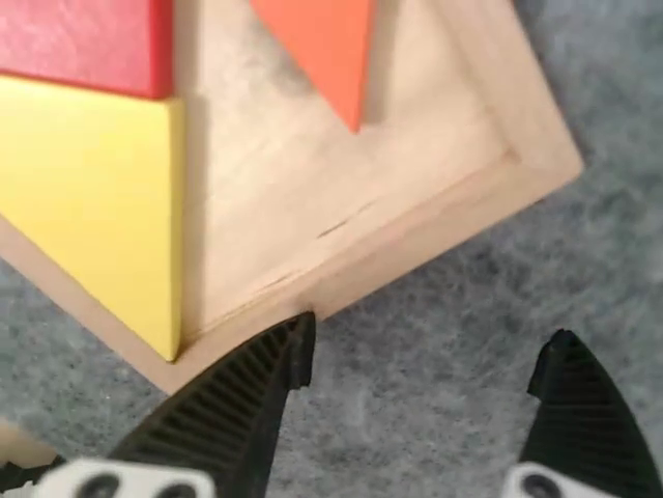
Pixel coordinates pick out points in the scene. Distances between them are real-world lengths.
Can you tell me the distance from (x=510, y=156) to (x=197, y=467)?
0.279ft

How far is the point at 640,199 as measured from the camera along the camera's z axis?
0.333 ft

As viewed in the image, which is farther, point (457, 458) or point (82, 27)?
point (457, 458)

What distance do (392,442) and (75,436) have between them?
3.96 inches

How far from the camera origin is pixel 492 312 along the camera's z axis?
117mm

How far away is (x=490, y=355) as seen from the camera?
0.406 feet

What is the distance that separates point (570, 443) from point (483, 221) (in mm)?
48

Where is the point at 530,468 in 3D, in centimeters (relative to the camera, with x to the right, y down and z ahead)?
(2.9, 3.4, 7.3)

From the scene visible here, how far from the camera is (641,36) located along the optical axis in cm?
8.7

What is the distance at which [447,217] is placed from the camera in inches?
4.22

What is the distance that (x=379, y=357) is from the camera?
12.6cm

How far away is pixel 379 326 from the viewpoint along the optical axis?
0.399 ft

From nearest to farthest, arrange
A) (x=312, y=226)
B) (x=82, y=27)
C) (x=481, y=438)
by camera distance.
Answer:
1. (x=82, y=27)
2. (x=312, y=226)
3. (x=481, y=438)

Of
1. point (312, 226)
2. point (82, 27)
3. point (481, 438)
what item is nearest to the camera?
point (82, 27)

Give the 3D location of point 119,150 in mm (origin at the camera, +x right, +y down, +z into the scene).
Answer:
(-48, -21, 102)

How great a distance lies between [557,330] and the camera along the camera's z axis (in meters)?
0.118

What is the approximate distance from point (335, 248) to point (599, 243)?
0.061m

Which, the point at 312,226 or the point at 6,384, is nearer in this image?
the point at 312,226

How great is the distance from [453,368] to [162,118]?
3.72 inches

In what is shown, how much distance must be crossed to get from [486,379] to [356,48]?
9.0 centimetres

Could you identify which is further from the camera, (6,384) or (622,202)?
(6,384)

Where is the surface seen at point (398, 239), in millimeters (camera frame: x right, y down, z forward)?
(13, -2, 111)

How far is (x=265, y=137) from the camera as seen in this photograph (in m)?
0.103
